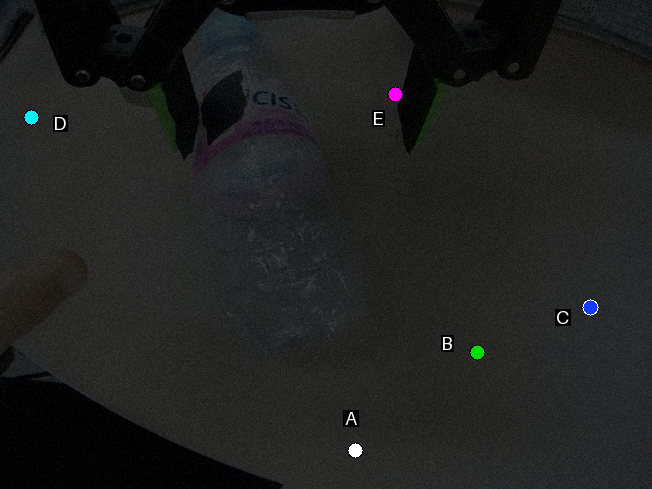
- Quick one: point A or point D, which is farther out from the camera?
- point D
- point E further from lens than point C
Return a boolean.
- true
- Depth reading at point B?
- 14.2 centimeters
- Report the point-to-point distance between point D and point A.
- 35.1 centimeters
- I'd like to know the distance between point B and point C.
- 6.0 centimeters
